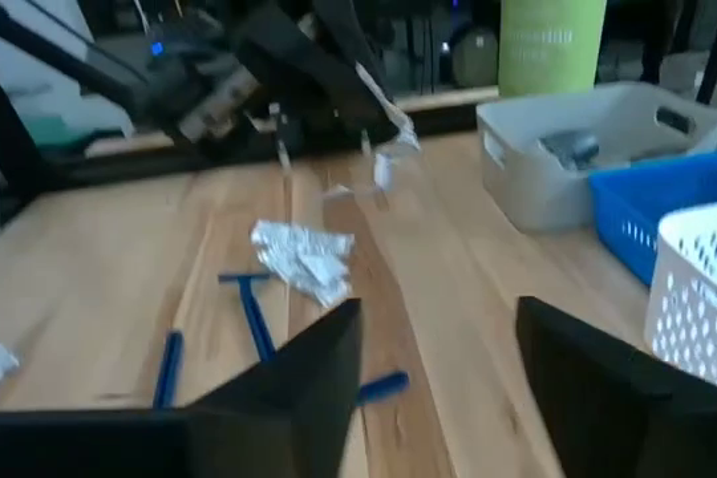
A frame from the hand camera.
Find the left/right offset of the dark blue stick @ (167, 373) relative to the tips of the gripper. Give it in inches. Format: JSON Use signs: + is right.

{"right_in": -6.5}

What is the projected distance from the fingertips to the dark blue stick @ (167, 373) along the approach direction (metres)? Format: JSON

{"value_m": 0.132}

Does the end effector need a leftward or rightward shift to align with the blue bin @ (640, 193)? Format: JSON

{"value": "right"}

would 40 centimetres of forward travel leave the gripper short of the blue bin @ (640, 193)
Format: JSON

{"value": false}

